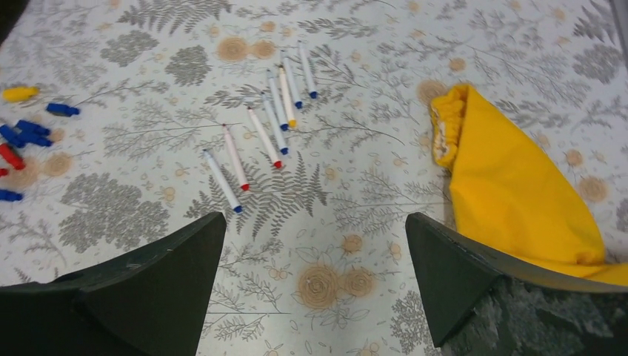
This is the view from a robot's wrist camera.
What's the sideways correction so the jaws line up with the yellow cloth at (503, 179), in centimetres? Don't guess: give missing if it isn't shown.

right by 18.9 centimeters

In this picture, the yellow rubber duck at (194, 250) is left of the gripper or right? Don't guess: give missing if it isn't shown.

missing

